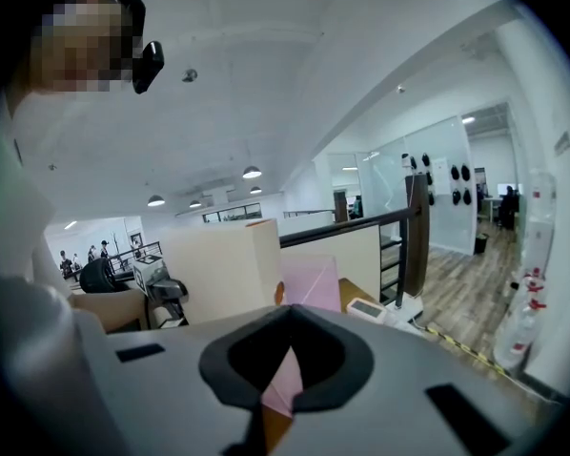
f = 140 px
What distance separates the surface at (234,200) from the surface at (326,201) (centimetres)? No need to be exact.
466 cm
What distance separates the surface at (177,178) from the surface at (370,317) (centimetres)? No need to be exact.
630 cm
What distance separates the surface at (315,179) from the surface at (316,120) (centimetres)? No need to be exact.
152 cm
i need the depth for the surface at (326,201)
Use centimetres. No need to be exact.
321 cm
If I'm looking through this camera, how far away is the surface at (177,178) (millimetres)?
4532 mm
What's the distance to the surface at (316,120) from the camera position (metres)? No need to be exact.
1.94 m
